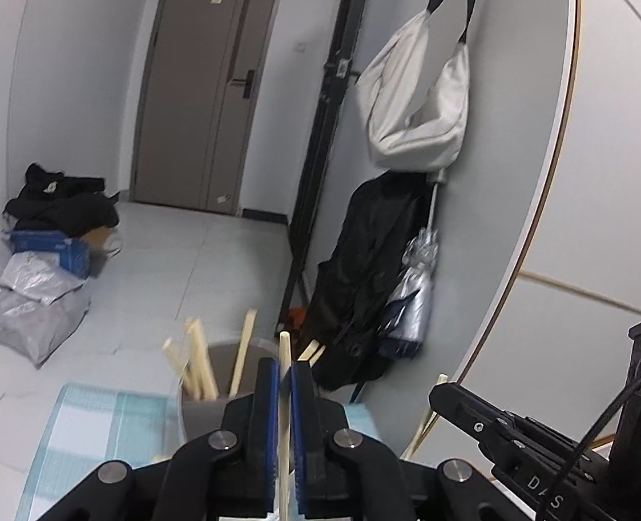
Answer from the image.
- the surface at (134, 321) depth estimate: 117.1 cm
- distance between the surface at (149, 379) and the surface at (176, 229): 134.6 cm
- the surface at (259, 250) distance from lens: 209.5 cm
